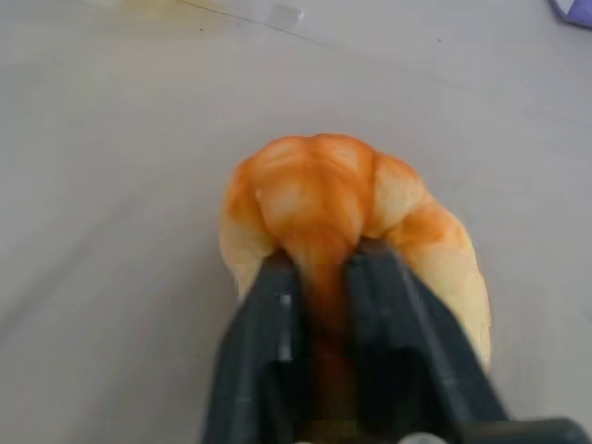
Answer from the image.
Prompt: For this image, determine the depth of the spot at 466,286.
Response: 92 millimetres, roughly.

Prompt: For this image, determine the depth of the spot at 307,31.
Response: 204 millimetres, roughly.

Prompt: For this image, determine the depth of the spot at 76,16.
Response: 188 millimetres, roughly.

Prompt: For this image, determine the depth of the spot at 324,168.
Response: 86 millimetres, roughly.

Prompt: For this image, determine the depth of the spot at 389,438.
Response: 65 millimetres, roughly.

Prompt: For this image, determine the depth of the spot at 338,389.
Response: 69 millimetres, roughly.

